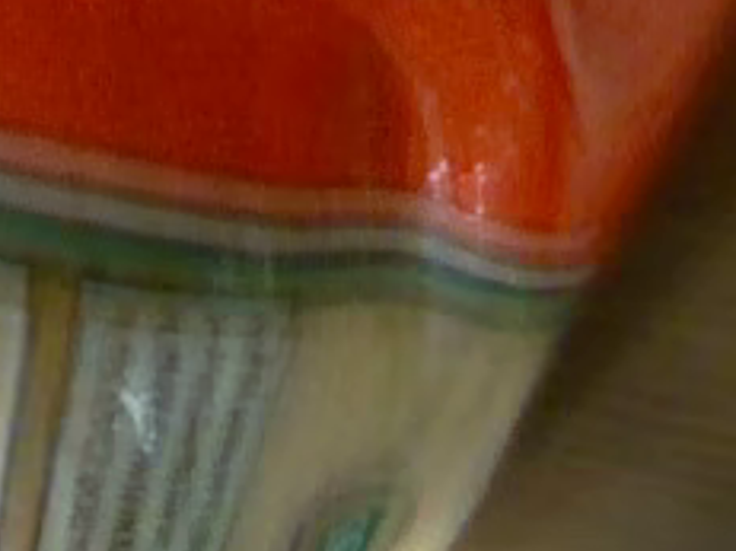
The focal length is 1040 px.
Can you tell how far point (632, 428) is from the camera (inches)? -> 3.4 inches
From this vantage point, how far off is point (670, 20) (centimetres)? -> 7.9 centimetres
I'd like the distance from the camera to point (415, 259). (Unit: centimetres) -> 8.9 centimetres
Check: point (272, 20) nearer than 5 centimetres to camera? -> No
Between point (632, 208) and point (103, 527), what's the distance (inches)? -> 2.2 inches
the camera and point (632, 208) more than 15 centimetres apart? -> No
